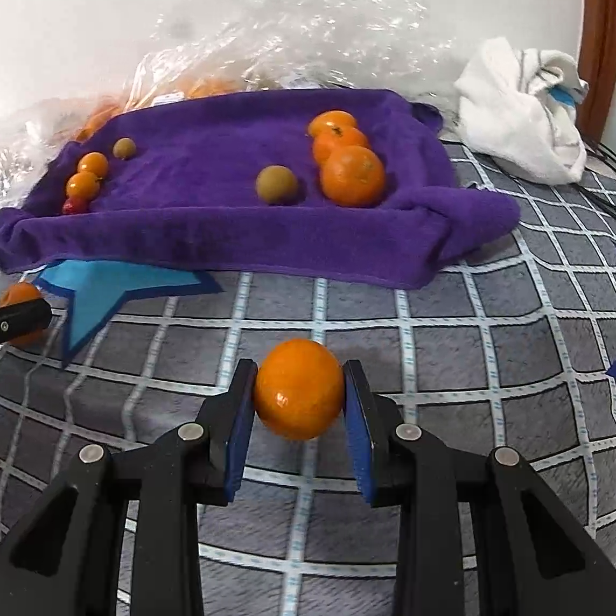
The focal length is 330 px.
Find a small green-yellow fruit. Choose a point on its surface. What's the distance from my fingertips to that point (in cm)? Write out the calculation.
Where the fingertips would meet: at (301, 377), depth ≈ 12.9 cm
Small green-yellow fruit: at (275, 182), depth ≈ 21.0 cm
Ahead = object depth − fingertip depth = 21.0 − 12.9 = 8.1 cm
Right of the fingertips ≈ -1.6 cm
Down from the fingertips ≈ -10.4 cm
Distance = √(ahead² + right² + down²) = √(8.1² + (-1.6)² + (-10.4)²) = 13.3 cm
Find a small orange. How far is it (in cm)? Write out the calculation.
Position in the image: (299, 379)
Edge pixels: (259, 369), (340, 410)
Span in pixels = √((340 − 259)² + (410 − 369)²) = 91 px
Physical span ≈ 3.1 cm
Depth = focal length × physical span / span in pixels = 330 × 3.1 / 91 = 11.2 cm
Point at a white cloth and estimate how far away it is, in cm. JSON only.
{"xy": [518, 97], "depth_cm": 19.8}
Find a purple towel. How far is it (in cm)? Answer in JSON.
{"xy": [404, 236], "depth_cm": 15.9}
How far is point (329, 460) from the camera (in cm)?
12.2
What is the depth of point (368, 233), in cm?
16.3
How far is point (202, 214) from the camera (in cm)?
17.4
